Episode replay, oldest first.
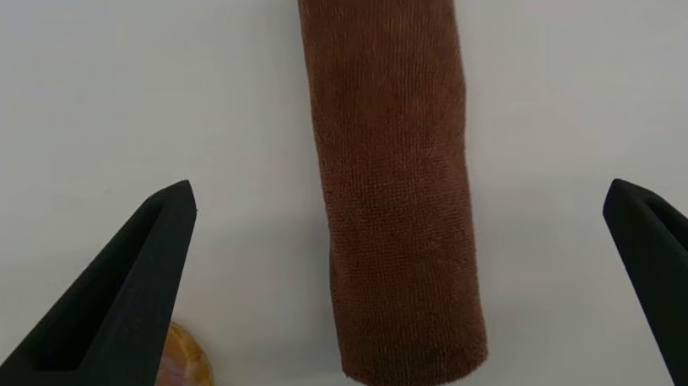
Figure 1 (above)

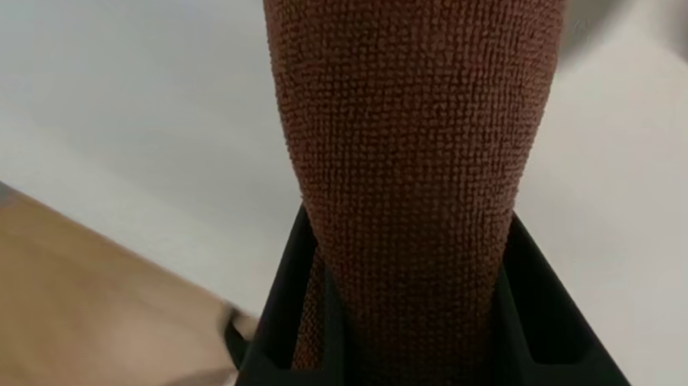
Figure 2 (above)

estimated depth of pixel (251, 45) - 24.2 cm
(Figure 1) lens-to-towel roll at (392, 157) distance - 19.7 cm
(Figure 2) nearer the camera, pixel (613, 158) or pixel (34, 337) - Pixel (613, 158)
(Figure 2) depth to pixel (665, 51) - 23.1 cm
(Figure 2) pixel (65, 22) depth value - 24.7 cm
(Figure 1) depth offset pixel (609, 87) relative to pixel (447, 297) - 4.1 cm
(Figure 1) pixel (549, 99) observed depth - 23.8 cm
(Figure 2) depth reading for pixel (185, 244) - 28.6 cm
